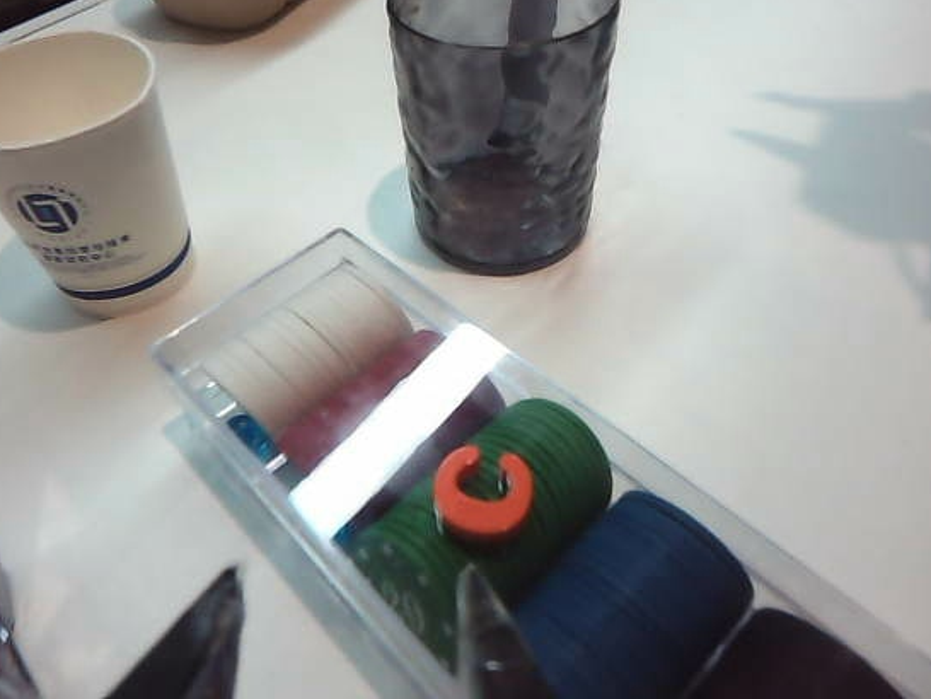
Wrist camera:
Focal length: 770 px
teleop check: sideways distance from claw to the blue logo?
Left: 114 millimetres

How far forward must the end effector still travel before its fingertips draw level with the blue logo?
167 millimetres

